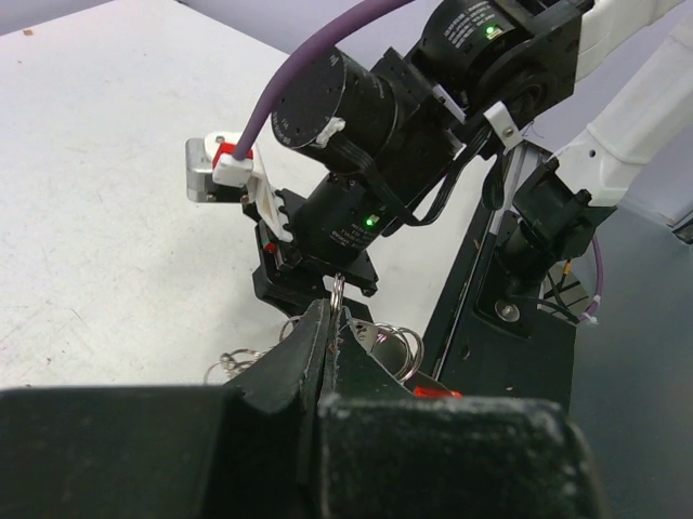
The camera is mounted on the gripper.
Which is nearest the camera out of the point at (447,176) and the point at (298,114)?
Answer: The point at (298,114).
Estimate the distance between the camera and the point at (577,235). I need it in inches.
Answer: 17.1 inches.
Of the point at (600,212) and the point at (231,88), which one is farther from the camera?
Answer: The point at (231,88).
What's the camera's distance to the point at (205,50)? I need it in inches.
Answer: 27.2 inches.
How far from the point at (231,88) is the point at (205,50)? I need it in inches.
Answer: 4.4 inches.
